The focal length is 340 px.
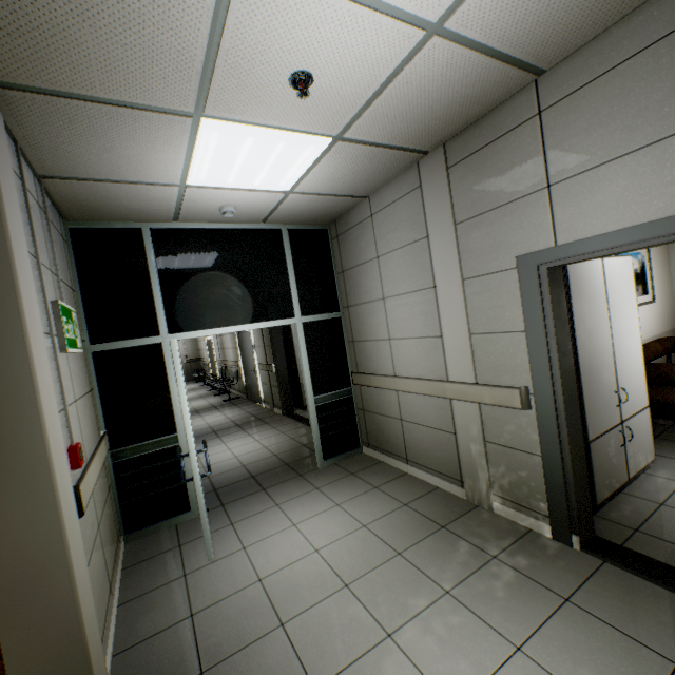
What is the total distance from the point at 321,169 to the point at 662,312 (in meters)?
5.80

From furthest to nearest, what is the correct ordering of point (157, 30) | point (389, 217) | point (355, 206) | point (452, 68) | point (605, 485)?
point (355, 206), point (389, 217), point (605, 485), point (452, 68), point (157, 30)

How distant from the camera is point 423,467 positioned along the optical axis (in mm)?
3826

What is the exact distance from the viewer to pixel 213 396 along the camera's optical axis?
477 inches

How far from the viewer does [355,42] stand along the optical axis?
5.62ft

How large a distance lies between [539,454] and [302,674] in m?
2.15

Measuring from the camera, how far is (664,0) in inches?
66.7

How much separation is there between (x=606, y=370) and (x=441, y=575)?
2.19 meters

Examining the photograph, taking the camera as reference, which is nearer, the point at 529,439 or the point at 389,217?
the point at 529,439

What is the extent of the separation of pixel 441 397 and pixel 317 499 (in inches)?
70.2

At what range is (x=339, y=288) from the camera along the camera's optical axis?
15.7 ft

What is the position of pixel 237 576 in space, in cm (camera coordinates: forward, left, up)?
(273, 81, -193)

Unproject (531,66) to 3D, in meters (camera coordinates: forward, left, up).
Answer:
(2.12, -1.21, 1.70)

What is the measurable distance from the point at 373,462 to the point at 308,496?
3.43 feet

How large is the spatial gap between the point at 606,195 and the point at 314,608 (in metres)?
3.24

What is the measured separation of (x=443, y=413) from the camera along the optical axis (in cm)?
343

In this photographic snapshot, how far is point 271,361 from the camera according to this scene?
7.96 metres

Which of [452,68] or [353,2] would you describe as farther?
[452,68]

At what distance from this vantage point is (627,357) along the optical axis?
313cm

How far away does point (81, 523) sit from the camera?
2.11 metres

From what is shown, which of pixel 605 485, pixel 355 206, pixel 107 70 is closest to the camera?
pixel 107 70

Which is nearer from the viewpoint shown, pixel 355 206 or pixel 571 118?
pixel 571 118

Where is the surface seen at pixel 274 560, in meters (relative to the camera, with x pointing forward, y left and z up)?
(2.85, 0.53, -1.88)
